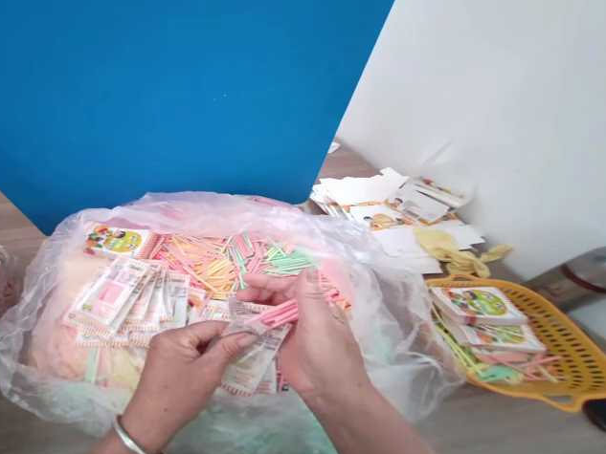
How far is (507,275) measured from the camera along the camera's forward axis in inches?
30.64

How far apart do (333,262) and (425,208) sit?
0.987 feet

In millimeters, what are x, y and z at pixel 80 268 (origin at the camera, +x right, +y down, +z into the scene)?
(-287, 76, 343)

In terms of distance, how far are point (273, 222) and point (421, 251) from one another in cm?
38.9

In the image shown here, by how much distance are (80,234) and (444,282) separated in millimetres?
569

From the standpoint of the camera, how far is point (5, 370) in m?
0.241

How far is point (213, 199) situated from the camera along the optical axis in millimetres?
419

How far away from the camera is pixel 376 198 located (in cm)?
77.9

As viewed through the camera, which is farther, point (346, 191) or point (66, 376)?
point (346, 191)

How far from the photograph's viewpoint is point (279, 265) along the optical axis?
45.7 centimetres

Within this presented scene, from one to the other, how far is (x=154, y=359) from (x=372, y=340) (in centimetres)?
28.1

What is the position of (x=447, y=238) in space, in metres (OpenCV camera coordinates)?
(0.272, 0.026, 0.739)

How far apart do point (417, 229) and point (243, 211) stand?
1.465ft

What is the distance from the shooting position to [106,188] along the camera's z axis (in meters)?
0.468

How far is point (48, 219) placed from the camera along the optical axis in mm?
465

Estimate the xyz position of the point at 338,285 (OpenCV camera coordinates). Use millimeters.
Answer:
(43, 107, 475)

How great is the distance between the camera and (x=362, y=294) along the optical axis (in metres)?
0.465

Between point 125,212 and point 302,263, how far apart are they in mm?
275

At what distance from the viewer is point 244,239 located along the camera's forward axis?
469 millimetres
